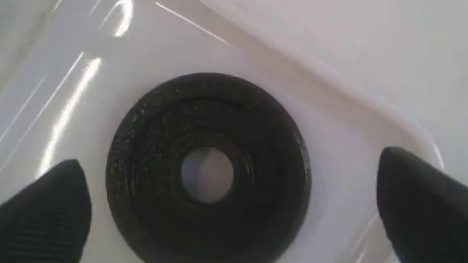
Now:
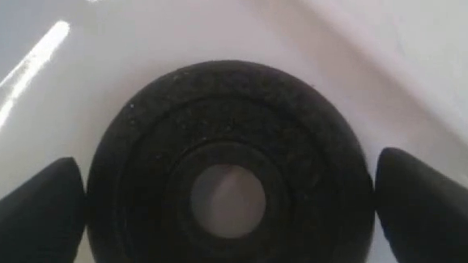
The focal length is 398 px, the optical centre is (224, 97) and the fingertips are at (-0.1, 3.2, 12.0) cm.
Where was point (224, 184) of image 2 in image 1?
[205, 163]
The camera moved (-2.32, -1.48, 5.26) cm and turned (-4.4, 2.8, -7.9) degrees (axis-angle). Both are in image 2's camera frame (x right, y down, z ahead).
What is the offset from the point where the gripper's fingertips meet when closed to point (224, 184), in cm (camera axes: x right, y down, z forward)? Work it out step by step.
In image 1: (205, 163)
Lens distortion: small
With the camera's turn undone = (205, 163) rotated by (4.4, -2.8, 7.9) degrees = (179, 128)
Parallax in y = 128 - 184 = -56 px
Pixels from centre = 128 - 97 = 31 px
Depth = (focal length × move down - pixels from centre × move ahead) / parallax = (398 × (-1.48) - 31 × 5.26) / (-56) = (-589.04 - 163.06) / (-56) = -752.1 / (-56) = 13.4 cm
Right of the camera = (x - centre x) × depth / focal length = (224 - 224) × 13.4 / 398 = 0.0 cm
Down from the camera = (y - centre y) × depth / focal length = (184 - 97) × 13.4 / 398 = 2.9 cm
From the fingertips = (right, down, depth) - fingertips = (0.0, 2.9, 13.4) - (-0.1, 3.2, 12.0) = (0.1, -0.3, 1.4) cm
Is that point where the fingertips would close? maybe
